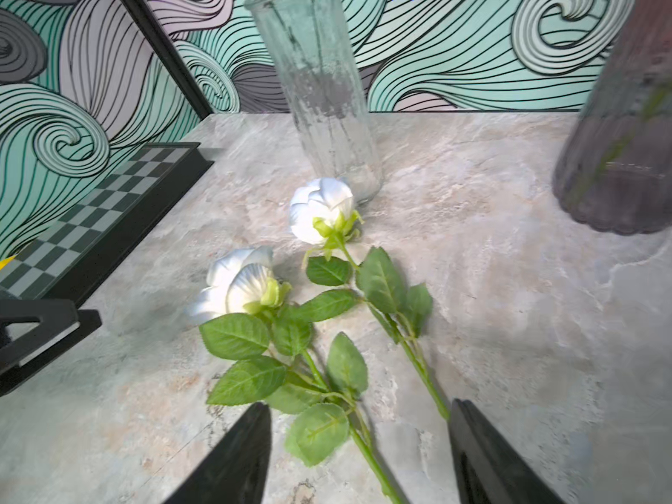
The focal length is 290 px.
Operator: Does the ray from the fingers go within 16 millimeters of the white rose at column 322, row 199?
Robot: No
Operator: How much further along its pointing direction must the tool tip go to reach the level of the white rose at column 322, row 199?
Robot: 207 millimeters
